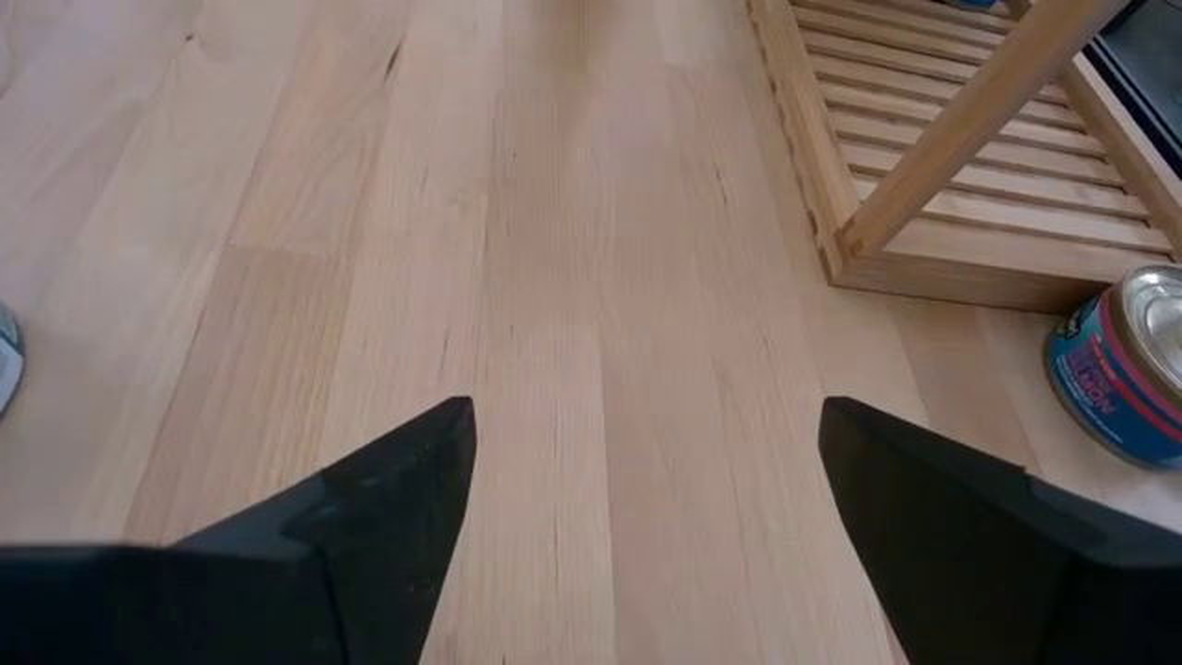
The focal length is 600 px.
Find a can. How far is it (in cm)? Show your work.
Location: (1114, 348)
Opposite edges: (1113, 287), (1113, 451)
Apparent size = 451 - 287 = 164 px
Actual size ≈ 7.1 cm
Depth = focal length * actual size / apparent size = 600 * 7.1 / 164 = 26.0 cm
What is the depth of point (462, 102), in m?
0.286
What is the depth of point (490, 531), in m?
0.185
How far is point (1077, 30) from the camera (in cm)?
17.5
